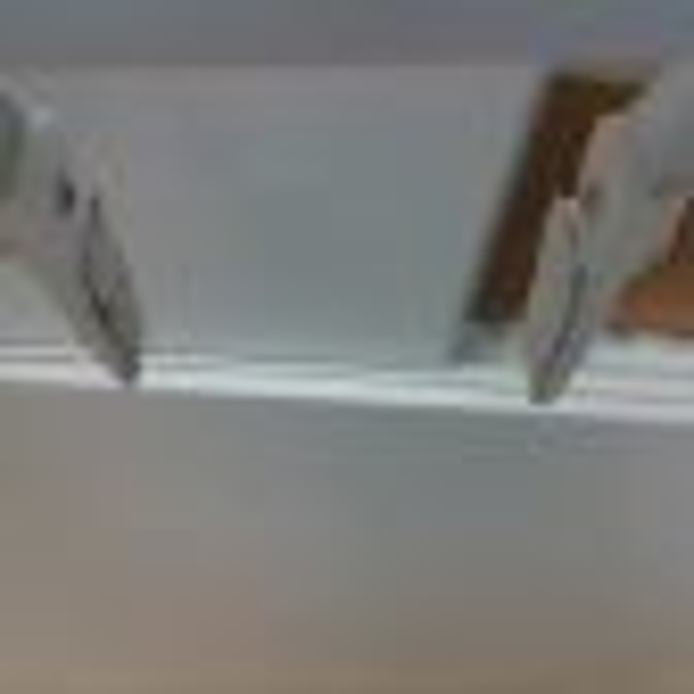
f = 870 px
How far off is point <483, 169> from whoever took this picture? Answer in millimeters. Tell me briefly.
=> Point <483, 169> is at a depth of 303 mm.
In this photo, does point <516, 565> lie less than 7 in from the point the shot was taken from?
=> No
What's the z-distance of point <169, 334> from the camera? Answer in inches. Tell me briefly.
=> The camera is separated from point <169, 334> by 13.2 in.
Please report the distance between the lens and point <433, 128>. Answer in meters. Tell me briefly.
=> Point <433, 128> appears at a camera distance of 0.290 m.
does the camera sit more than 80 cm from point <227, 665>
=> No
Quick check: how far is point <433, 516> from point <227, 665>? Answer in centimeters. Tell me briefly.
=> The direct distance between point <433, 516> and point <227, 665> works out to 17.8 cm.
